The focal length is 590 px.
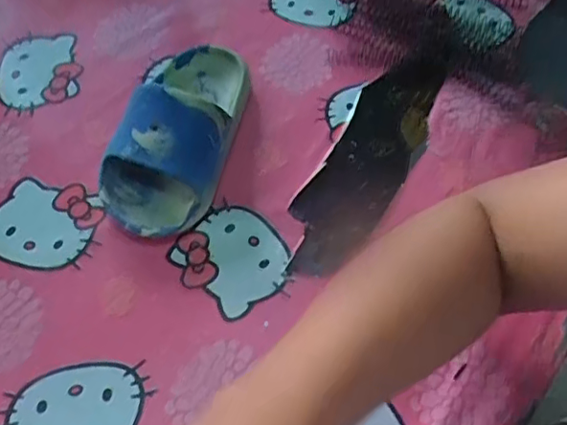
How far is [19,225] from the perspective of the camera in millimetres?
435

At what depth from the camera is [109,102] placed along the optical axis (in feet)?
1.63

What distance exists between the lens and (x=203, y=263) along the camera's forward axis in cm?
42.0

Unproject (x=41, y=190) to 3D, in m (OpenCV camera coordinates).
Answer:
(-0.184, -0.016, 0.451)

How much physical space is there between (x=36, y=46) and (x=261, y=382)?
16.86 inches

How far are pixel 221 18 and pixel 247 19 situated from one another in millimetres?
24

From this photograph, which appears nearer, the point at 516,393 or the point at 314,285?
the point at 516,393

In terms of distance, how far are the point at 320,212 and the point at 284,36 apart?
188mm

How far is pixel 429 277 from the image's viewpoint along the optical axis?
29.7cm

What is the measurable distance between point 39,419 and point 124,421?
52mm

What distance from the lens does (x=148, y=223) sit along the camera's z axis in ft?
1.37

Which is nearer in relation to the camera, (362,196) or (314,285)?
(314,285)

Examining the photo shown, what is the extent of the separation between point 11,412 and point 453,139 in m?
0.37

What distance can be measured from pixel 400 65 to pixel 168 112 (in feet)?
0.75

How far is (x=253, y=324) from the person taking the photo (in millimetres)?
399

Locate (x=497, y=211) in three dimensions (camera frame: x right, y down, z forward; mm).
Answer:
(107, -1, 294)

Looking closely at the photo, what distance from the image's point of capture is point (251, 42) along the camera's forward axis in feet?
1.74

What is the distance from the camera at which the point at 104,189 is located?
0.43m

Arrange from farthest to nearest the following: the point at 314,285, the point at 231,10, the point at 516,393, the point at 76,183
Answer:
the point at 231,10, the point at 76,183, the point at 314,285, the point at 516,393

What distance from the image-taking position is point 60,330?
393 millimetres

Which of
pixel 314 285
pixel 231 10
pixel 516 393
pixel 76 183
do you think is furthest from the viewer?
pixel 231 10

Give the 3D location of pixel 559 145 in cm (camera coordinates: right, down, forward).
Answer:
(22.9, -5.6, 49.1)

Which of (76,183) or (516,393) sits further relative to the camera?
(76,183)
